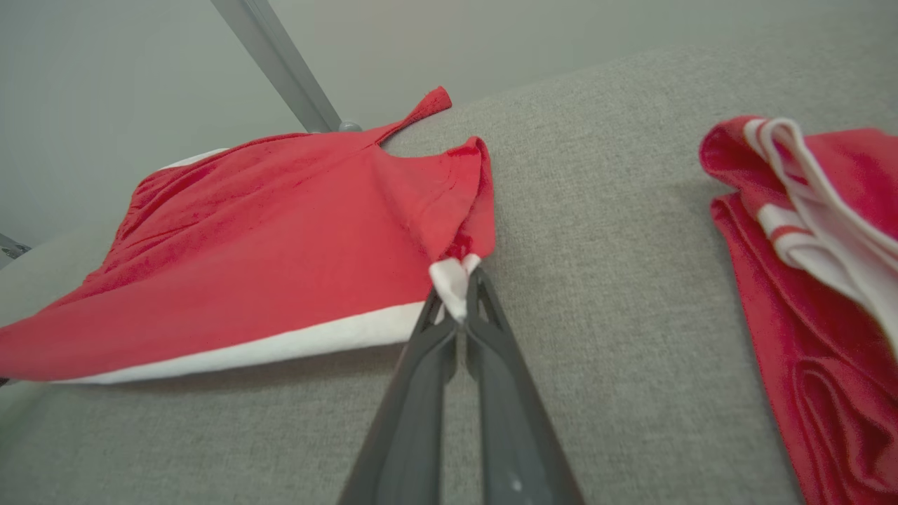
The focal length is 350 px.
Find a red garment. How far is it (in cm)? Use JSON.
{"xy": [821, 342], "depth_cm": 10.0}
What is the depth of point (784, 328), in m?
0.109
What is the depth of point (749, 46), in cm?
22.5
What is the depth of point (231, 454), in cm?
14.5
